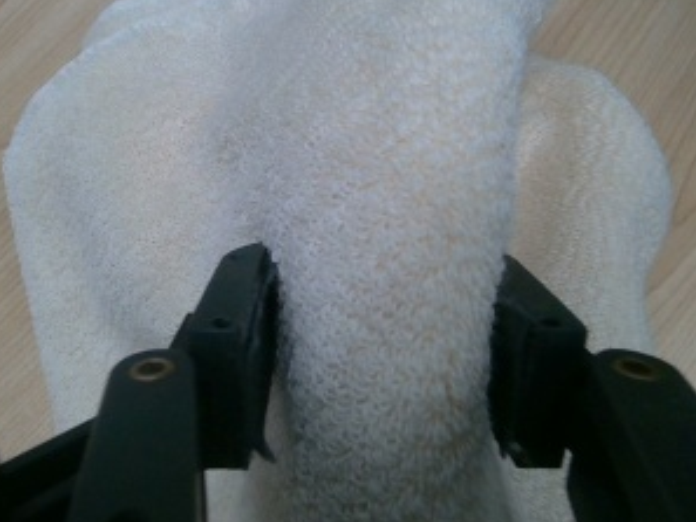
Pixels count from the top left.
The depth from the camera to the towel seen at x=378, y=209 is 9.2 centimetres.
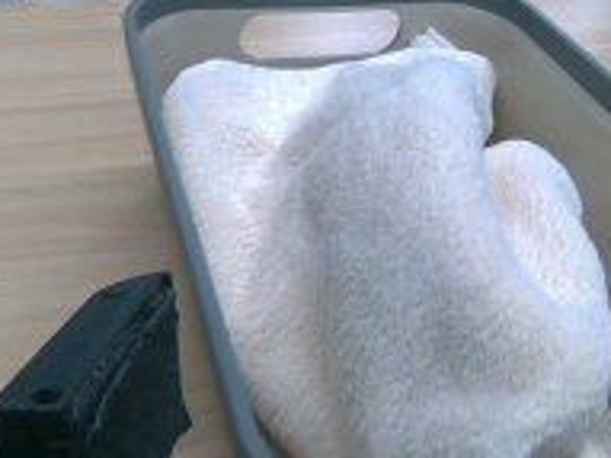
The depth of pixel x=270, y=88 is 30.4 centimetres.
